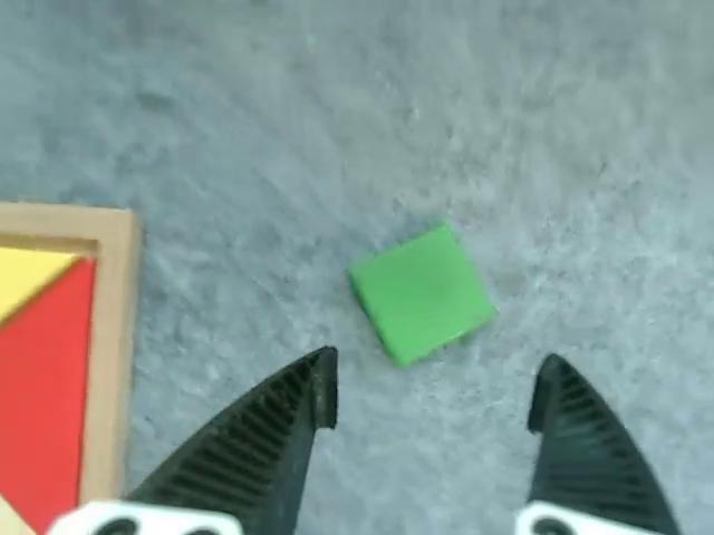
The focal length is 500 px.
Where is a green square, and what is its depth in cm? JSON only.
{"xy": [420, 290], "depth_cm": 15.8}
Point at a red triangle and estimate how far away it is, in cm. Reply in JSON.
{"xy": [46, 339], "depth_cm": 15.5}
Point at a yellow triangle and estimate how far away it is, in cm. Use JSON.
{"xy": [28, 270], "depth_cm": 15.5}
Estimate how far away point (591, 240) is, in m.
0.171
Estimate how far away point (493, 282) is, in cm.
16.9
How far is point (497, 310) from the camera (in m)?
0.169
